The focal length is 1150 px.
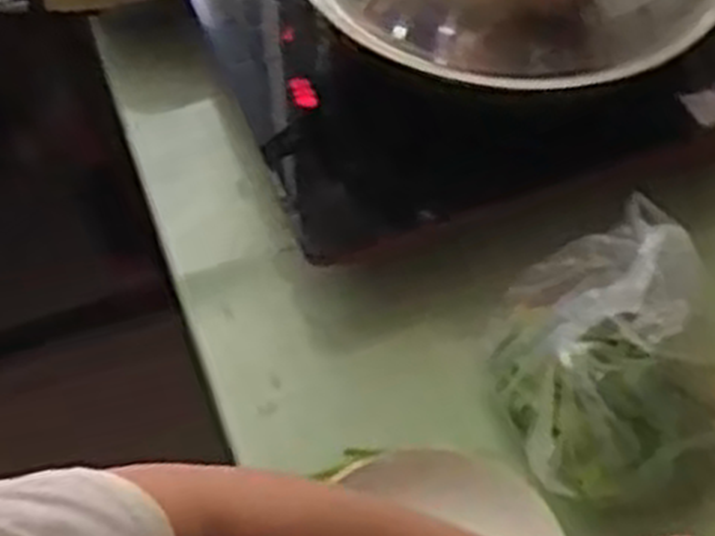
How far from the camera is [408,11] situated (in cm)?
84.7

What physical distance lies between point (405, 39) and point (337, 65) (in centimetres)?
14.7

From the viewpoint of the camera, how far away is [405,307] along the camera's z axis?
0.843 meters

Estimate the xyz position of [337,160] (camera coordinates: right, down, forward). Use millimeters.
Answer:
(-16, -90, 968)

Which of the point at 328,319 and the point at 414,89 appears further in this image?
the point at 414,89

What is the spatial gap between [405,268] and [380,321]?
0.140 feet

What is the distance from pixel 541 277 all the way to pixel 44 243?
928 millimetres

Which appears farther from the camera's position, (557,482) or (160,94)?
(160,94)

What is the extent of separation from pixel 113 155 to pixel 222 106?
521 mm

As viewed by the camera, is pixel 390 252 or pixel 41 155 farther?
pixel 41 155

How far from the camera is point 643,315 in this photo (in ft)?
2.395

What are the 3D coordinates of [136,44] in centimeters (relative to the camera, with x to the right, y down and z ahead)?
(-19.3, -19.7, 103.0)

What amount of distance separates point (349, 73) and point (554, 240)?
24.0 centimetres

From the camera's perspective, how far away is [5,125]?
1.491 m

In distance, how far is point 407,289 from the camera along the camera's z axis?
0.845m

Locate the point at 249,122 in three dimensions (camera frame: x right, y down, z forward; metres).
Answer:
(-0.093, -0.127, 1.012)

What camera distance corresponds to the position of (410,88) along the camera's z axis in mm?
942

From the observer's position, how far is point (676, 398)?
711 mm

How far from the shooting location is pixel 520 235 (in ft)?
2.738

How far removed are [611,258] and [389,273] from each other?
16.4 cm

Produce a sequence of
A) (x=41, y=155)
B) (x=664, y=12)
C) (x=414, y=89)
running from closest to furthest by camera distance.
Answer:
(x=664, y=12)
(x=414, y=89)
(x=41, y=155)

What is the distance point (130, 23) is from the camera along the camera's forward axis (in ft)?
3.369

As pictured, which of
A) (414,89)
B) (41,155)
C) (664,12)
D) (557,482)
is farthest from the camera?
(41,155)
